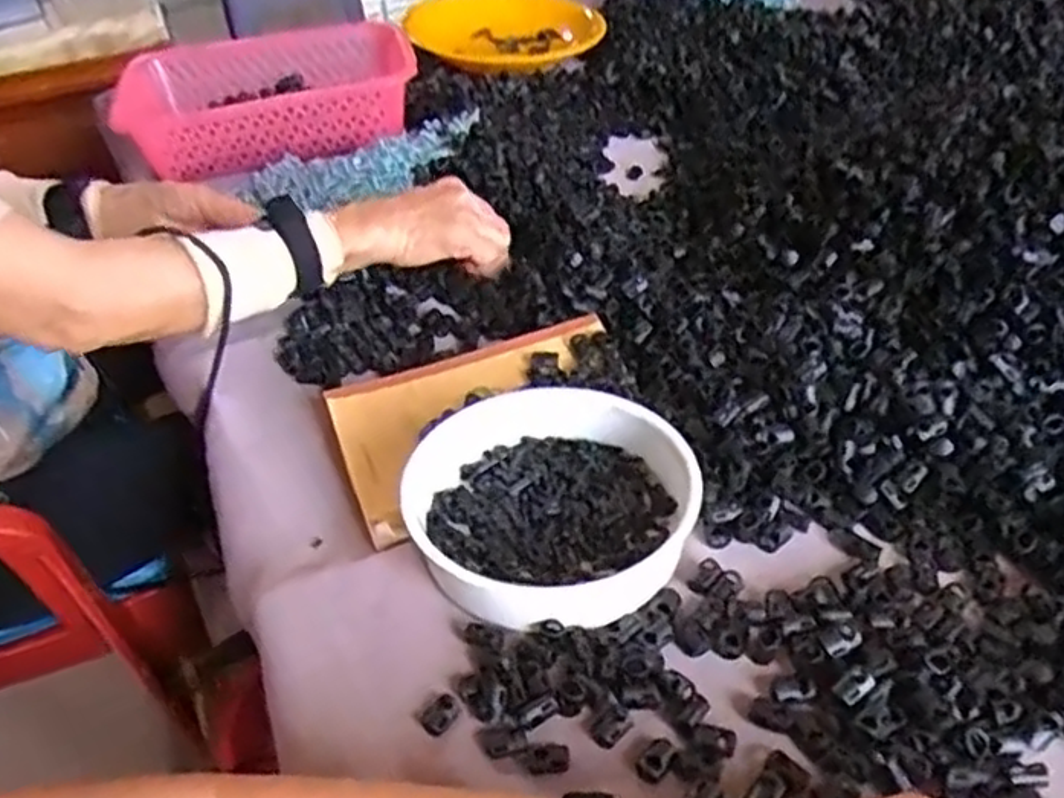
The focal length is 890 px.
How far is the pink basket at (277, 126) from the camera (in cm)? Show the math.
Opposite edges: (105, 114), (416, 73)
Real size ≈ 33.9 cm
Apparent size = sqrt((416 - 105)^2 + (114 - 73)^2) = 314 px
Depth = focal length * real size / apparent size = 890 * 33.9 / 314 = 96.1 cm
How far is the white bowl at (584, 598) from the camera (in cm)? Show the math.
Opposite edges: (398, 500), (703, 500)
Real size ≈ 17.6 cm
Apparent size = 703 - 398 = 305 px
Depth = focal length * real size / apparent size = 890 * 17.6 / 305 = 51.4 cm
